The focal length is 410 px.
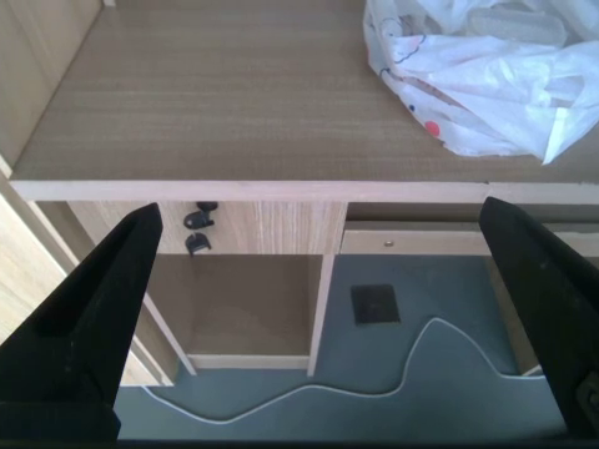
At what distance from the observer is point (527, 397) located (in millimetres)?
953

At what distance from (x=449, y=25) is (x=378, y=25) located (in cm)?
12.2

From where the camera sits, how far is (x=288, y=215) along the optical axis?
426mm

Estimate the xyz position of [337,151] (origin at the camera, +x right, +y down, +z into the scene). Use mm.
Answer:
(36, -69, 393)

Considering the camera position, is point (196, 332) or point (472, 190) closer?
point (472, 190)

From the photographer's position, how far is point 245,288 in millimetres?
932

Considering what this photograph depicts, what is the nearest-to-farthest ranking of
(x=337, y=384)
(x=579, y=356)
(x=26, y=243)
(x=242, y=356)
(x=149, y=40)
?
(x=579, y=356)
(x=26, y=243)
(x=149, y=40)
(x=242, y=356)
(x=337, y=384)

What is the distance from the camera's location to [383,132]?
16.20 inches

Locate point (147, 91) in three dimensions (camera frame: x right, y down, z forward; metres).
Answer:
(-0.165, -0.144, 0.437)

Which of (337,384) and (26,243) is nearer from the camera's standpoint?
(26,243)

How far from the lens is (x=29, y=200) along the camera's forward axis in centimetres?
37.4

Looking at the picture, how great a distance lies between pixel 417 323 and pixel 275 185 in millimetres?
809

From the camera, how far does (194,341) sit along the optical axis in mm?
855

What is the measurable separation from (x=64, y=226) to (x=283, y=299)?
0.559 metres

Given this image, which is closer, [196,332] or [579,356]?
[579,356]

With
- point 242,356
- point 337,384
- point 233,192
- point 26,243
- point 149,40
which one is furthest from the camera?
point 337,384

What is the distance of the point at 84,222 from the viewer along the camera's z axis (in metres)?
0.428

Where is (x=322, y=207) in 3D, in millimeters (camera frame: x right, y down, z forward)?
(23, -16, 419)

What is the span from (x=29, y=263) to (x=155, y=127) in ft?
0.744

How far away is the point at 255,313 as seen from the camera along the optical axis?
900mm

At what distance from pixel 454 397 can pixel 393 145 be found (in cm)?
77.5

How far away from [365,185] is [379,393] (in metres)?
0.728

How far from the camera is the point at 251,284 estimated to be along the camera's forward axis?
3.080 ft
